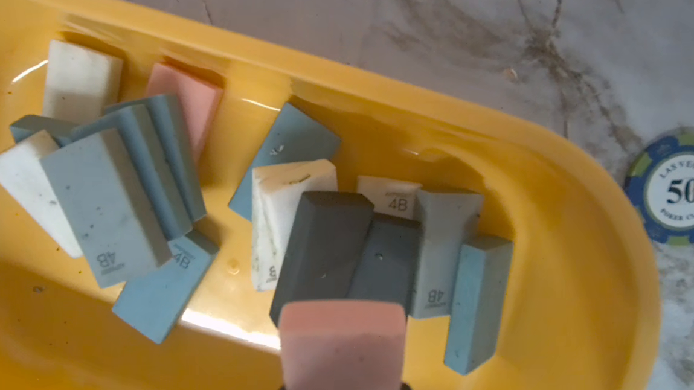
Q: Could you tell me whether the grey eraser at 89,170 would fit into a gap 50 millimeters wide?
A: Yes
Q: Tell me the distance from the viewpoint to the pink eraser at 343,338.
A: 80 millimeters or so.
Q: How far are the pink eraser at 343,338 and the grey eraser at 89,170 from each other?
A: About 96 millimeters.
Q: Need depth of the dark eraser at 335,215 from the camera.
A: Estimated at 126 millimeters.
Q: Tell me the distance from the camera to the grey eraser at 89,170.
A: 126 millimeters from the camera.
